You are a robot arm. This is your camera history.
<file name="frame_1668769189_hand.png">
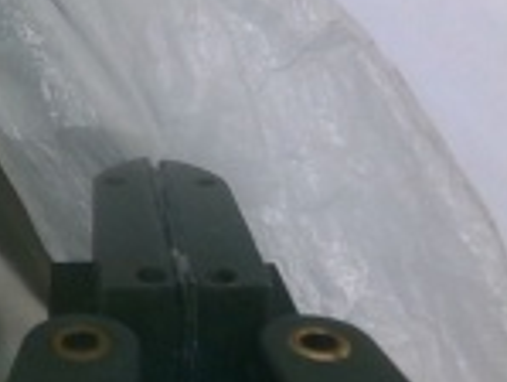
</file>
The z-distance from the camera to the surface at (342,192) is 216 mm.
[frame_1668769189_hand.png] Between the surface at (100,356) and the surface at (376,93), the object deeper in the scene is the surface at (376,93).
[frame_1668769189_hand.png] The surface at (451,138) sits 247 mm from the camera.
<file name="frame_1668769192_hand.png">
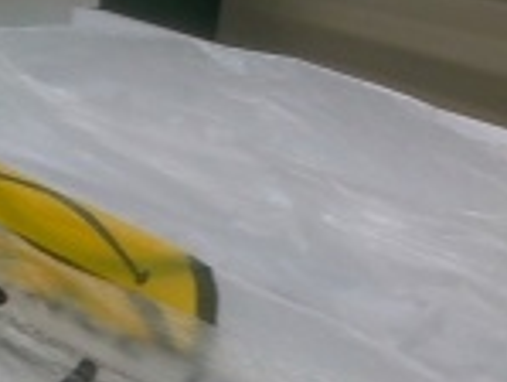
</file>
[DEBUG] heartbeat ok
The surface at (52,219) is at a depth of 225 mm.
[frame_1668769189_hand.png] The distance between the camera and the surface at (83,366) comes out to 65 mm.
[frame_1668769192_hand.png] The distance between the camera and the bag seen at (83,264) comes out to 220 mm.
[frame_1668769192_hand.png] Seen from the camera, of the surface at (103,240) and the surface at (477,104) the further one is the surface at (477,104).
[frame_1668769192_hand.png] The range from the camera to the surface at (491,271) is 317 mm.
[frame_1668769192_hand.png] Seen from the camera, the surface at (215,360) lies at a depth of 210 mm.
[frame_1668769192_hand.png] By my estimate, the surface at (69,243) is 222 mm from the camera.
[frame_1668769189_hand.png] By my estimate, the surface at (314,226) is 205 mm from the camera.
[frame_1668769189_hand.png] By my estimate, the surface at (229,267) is 87 mm from the camera.
